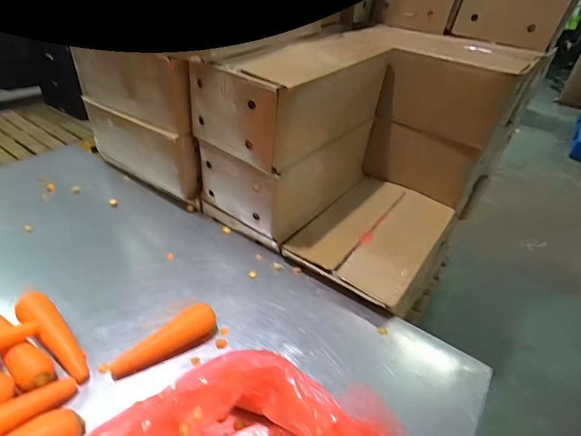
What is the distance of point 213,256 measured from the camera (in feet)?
2.606

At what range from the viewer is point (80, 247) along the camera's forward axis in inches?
31.87

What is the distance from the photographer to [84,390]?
1.707ft

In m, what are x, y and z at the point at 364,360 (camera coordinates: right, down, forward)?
(0.124, 0.244, 0.629)

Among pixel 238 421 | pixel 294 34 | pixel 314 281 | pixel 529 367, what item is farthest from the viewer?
pixel 529 367

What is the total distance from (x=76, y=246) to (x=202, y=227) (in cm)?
30.4

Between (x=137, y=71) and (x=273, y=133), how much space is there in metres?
0.359

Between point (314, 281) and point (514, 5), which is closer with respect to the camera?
point (314, 281)

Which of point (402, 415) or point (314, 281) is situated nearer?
point (402, 415)

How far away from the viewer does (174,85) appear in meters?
0.716

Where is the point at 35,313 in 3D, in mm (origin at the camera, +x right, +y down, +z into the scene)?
(-434, 163, 566)

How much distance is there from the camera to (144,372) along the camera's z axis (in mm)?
563

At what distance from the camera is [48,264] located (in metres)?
0.748

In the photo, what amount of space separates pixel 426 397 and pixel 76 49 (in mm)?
1052

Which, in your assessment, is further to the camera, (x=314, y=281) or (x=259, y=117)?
(x=314, y=281)

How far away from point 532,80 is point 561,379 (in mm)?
1131

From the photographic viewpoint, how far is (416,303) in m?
1.545

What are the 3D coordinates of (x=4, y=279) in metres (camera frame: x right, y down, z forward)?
(-0.599, 0.129, 0.689)

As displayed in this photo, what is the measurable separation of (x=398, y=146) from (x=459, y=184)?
6.86 inches

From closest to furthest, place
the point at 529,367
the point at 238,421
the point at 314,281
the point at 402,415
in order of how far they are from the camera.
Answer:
the point at 238,421
the point at 402,415
the point at 314,281
the point at 529,367

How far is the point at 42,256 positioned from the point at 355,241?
0.708m

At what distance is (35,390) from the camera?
474mm

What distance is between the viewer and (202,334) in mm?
611
